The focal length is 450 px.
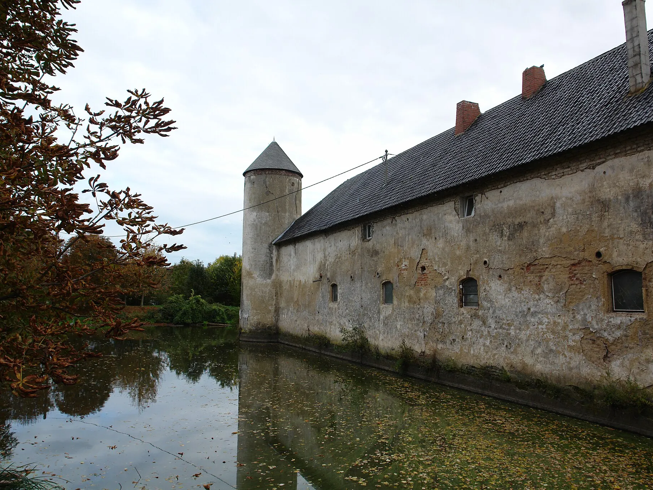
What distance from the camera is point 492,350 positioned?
34.6 ft

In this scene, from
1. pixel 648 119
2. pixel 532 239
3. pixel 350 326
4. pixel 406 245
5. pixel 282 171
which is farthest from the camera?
pixel 282 171

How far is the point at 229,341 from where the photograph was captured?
80.7 ft

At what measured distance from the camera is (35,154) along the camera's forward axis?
10.7ft

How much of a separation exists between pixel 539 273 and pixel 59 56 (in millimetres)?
9298

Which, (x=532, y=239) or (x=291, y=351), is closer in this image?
(x=532, y=239)

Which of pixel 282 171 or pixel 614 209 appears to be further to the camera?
pixel 282 171

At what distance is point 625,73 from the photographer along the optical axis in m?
10.2

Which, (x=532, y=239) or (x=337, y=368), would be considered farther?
(x=337, y=368)

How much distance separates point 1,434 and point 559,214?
1117 cm

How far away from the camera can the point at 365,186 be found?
19.7 metres

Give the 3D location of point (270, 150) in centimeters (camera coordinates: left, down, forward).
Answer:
(318, -539, 2561)

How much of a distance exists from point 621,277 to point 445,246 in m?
4.70

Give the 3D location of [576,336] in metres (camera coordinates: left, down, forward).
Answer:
(-4.93, 1.80, 8.74)

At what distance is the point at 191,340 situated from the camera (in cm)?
2518

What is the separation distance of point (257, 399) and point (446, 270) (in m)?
5.99

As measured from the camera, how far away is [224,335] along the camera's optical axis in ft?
93.8

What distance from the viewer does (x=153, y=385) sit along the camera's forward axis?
39.7 ft

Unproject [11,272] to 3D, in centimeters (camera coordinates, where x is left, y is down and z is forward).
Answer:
(226, 20, 326)

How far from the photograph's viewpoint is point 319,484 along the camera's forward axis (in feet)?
18.6

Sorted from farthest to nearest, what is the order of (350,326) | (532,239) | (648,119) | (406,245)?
1. (350,326)
2. (406,245)
3. (532,239)
4. (648,119)

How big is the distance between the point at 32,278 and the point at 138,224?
2.78ft

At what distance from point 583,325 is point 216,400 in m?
7.99
